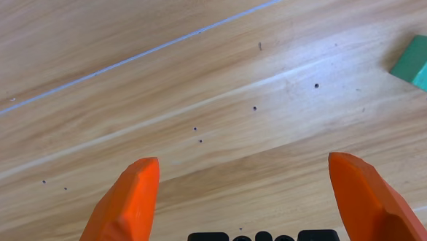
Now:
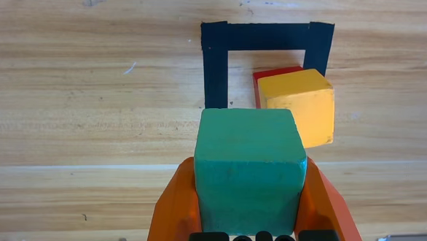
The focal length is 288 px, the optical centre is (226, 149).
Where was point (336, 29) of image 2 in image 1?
out of view
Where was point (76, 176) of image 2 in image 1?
hidden
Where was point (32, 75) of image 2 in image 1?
[379, 156]
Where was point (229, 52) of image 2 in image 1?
out of view
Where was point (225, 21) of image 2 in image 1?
out of view
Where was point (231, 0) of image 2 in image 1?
out of view
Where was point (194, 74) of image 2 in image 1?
out of view
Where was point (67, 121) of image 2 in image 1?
[398, 181]
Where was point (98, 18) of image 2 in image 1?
out of view
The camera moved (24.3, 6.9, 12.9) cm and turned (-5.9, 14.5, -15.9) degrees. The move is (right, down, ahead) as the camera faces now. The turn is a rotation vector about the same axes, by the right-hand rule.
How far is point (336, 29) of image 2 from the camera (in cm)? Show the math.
Same point in image 1: out of view, so can't triangulate
Estimated depth ≈ 22.1 cm
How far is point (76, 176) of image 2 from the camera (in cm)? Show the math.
Same point in image 1: hidden, so can't triangulate
Estimated depth ≈ 28.7 cm
